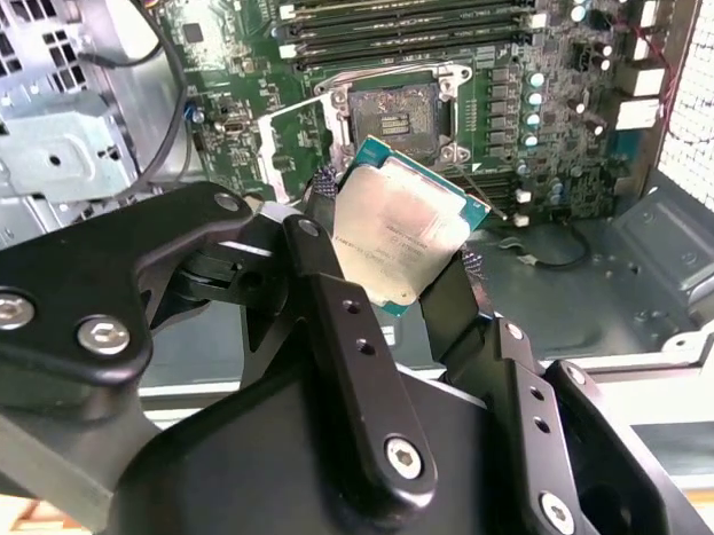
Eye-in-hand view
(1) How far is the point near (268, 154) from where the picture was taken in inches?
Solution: Somewhere near 10.6 inches.
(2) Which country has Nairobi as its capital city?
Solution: Kenya.
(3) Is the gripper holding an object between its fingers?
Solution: Yes, the gripper is holding an object between its fingers.
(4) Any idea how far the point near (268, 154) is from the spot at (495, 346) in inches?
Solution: Looks like 7.9 inches.
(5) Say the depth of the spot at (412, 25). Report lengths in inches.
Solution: About 10.8 inches from the camera.
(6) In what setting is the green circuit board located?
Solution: The green circuit board is mounted inside an open metal computer case.
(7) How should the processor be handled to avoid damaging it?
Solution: By its edges, without touching the contacts.
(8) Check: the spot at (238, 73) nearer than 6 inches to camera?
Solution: No
